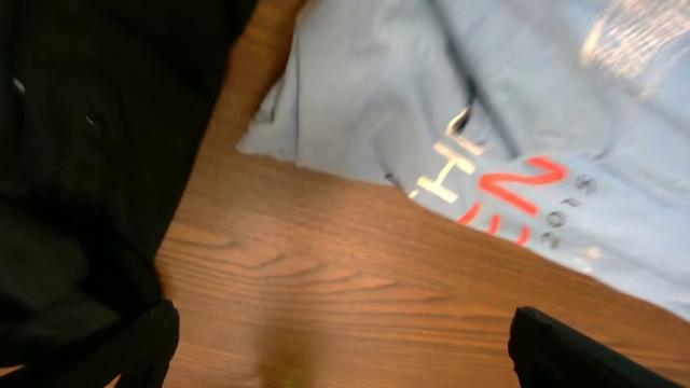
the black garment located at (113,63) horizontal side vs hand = Left
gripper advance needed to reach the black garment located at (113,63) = 0.13 meters
